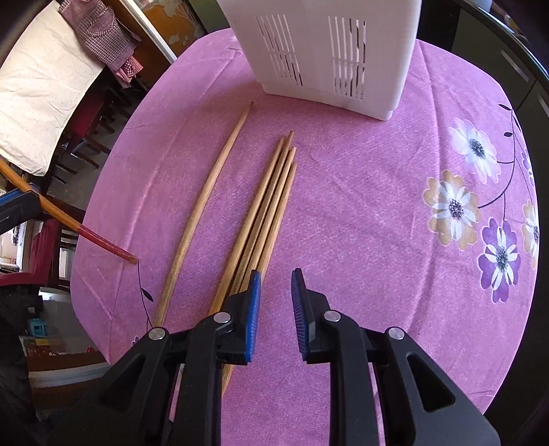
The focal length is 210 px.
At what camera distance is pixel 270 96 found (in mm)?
190

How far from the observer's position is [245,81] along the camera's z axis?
208mm

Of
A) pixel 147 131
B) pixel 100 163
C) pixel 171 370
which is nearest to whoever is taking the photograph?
pixel 171 370

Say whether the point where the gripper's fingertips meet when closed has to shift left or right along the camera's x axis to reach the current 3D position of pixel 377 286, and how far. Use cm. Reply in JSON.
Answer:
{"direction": "right", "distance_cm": 7.1}

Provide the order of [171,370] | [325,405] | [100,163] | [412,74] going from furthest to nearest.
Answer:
[100,163]
[412,74]
[325,405]
[171,370]

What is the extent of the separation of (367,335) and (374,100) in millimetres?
165

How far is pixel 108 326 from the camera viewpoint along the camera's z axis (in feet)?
0.590

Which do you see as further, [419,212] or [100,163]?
[100,163]

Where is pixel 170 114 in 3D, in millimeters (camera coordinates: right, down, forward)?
(-136, -149, 229)

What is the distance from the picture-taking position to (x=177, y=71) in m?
0.264

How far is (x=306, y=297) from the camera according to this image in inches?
3.62

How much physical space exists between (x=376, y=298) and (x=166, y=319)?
0.576ft

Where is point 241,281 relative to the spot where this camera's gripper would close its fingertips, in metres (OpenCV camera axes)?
(-0.024, 0.004, 0.020)

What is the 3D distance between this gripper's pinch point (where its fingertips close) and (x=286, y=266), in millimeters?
22

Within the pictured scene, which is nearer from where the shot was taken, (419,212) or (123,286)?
(419,212)

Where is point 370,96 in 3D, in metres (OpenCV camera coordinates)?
(0.078, -0.104, 0.133)

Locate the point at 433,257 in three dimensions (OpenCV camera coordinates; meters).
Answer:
(0.118, 0.023, 0.121)

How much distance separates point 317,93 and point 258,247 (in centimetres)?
14.4

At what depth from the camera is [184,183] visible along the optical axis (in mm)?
189

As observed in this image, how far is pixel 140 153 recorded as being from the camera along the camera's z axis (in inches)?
8.86

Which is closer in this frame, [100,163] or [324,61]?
[324,61]

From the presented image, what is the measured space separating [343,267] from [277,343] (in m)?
0.072

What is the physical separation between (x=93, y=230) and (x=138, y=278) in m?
0.134

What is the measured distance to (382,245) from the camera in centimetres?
13.4

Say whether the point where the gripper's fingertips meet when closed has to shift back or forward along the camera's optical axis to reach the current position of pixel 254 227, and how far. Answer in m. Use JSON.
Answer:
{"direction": "forward", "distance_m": 0.027}

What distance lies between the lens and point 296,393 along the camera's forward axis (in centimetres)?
12.2

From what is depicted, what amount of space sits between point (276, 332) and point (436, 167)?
18.4 centimetres
